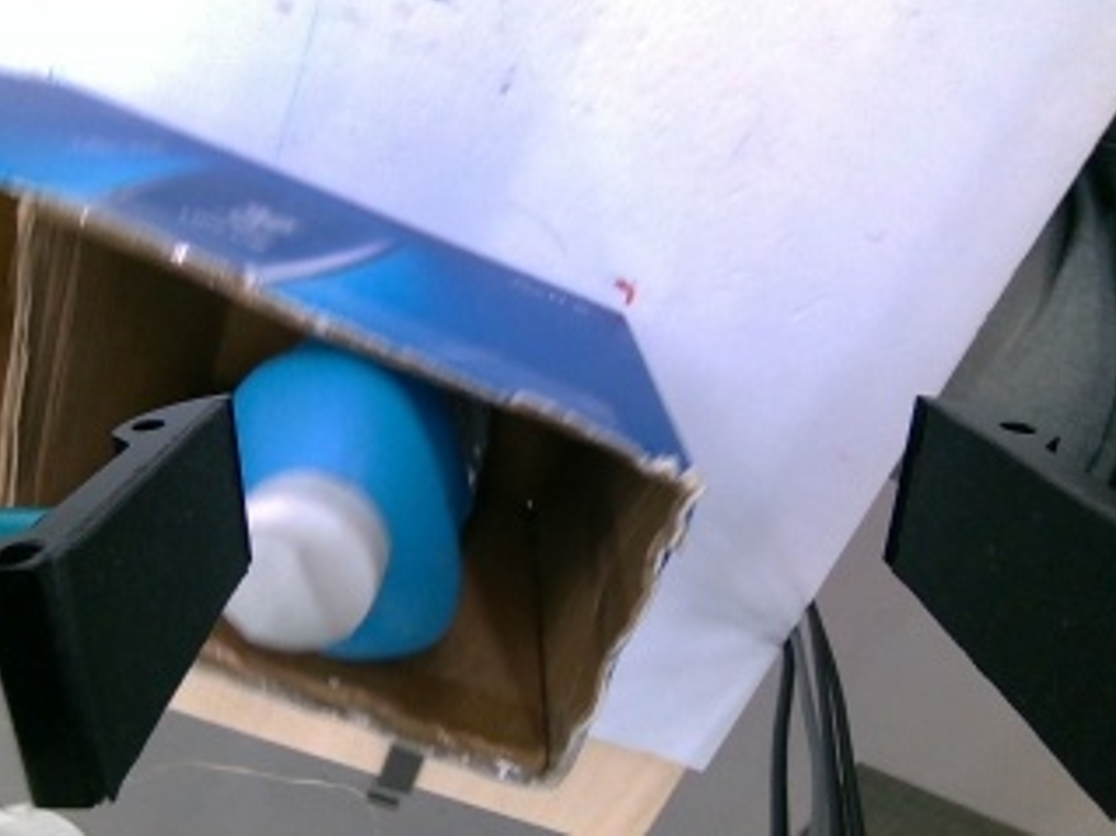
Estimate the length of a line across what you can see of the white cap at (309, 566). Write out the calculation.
True size ≈ 3.5 cm
Endpoints: (294, 648), (326, 476)
Apparent size = √((326 − 294)² + (648 − 476)²) = 175 px
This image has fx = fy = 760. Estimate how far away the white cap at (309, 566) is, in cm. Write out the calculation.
Depth = focal length × true size / apparent size = 760 × 3.5 / 175 = 15.2 cm
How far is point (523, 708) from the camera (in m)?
0.22
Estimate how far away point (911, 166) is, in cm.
29.9
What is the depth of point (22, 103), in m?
0.22
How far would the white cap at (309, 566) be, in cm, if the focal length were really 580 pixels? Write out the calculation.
Depth = focal length × true size / apparent size = 580 × 3.5 / 175 = 11.6 cm
